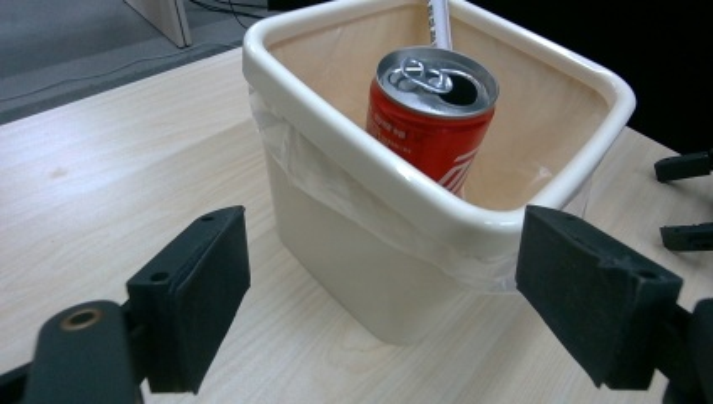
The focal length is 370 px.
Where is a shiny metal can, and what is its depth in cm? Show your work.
Position in the image: (434, 90)
Edge pixels: (371, 87), (482, 134)
Size in the image = sqrt((482 - 371)^2 + (134 - 87)^2) = 121 px
Real size ≈ 5.3 cm
Depth = focal length * real size / size in the image = 370 * 5.3 / 121 = 16.2 cm
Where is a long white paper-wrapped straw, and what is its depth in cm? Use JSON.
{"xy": [439, 21], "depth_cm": 23.3}
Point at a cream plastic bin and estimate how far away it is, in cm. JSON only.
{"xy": [402, 246], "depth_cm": 15.3}
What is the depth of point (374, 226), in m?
0.157
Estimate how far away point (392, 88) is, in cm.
15.6
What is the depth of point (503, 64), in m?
0.234
